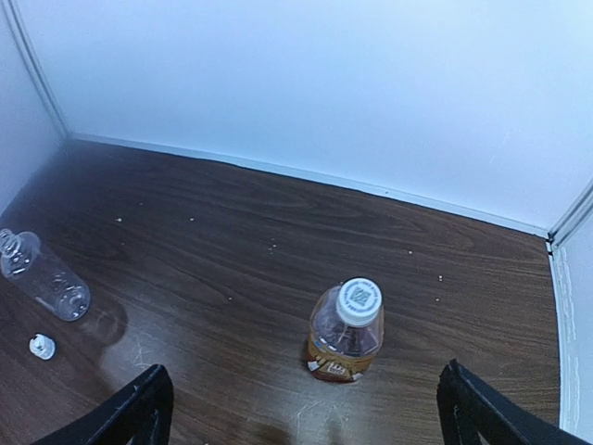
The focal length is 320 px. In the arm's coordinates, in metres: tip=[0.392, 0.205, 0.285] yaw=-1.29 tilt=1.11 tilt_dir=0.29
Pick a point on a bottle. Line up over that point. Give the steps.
Bottle: pixel (346, 317)
Spot straight below the gripper: (309, 425)
Error right in the picture ≈ 0.027 m
Error up in the picture ≈ 0.066 m
Picture right, in the arm's axes = (cos(yaw), sin(yaw)) = (cos(-1.29), sin(-1.29)) = (0.277, -0.961)
Picture up, in the arm's axes = (-sin(yaw), cos(yaw)) = (0.961, 0.277)
Move = error right * picture right + error up * picture up = 0.027 * (0.277, -0.961) + 0.066 * (0.961, 0.277) = (0.071, -0.008) m
New position = tip + move = (0.392, 0.205) + (0.071, -0.008) = (0.463, 0.197) m
Length of the move = sqrt(0.071^2 + (-0.008)^2) = 0.071 m
Lined up to begin with (within 0.02 m)? 0.071 >= 0.02, so no
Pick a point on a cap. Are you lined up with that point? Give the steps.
Cap: pixel (359, 297)
Spot straight below the gripper: (309, 425)
Error right in the picture ≈ 0.035 m
Error up in the picture ≈ 0.076 m
Picture right, in the arm's axes = (cos(yaw), sin(yaw)) = (cos(-1.29), sin(-1.29)) = (0.277, -0.961)
Picture up, in the arm's axes = (-sin(yaw), cos(yaw)) = (0.961, 0.277)
Move = error right * picture right + error up * picture up = 0.035 * (0.277, -0.961) + 0.076 * (0.961, 0.277) = (0.083, -0.013) m
New position = tip + move = (0.392, 0.205) + (0.083, -0.013) = (0.475, 0.192) m
Length of the move = sqrt(0.083^2 + (-0.013)^2) = 0.084 m
Lined up (within 0.02 m)? 0.084 >= 0.02, so no
